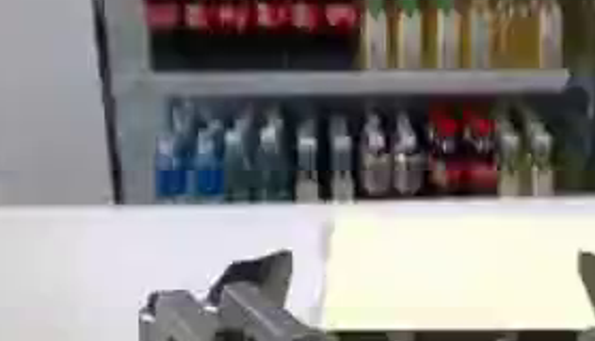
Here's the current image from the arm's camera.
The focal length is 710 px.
how far away is point (401, 269) from the camera in this shot
Tell me briefly. -> Point (401, 269) sits about 23.3 inches away.
Range to point (589, 75)? Tell me briefly. -> That's 52.3 inches.
the camera and point (1, 218) less than 40 inches apart? (Y/N) -> Y
whether point (463, 86) is farther from the viewer than point (167, 231)
(Y/N) -> Y
I need to know: is point (45, 250) over 10 inches from the camera? (Y/N) -> Y
distance camera point (348, 28)
Tell me briefly. -> About 56.0 inches.
